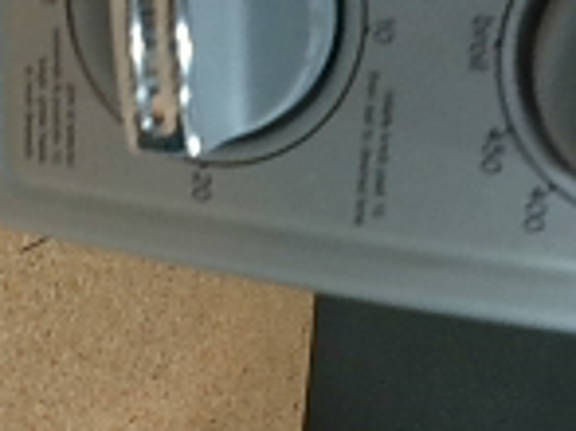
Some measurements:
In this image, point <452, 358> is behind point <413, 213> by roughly 40.3 centimeters.
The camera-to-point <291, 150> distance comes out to 16.6 centimeters.
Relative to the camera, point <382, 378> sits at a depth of 58.5 centimeters.
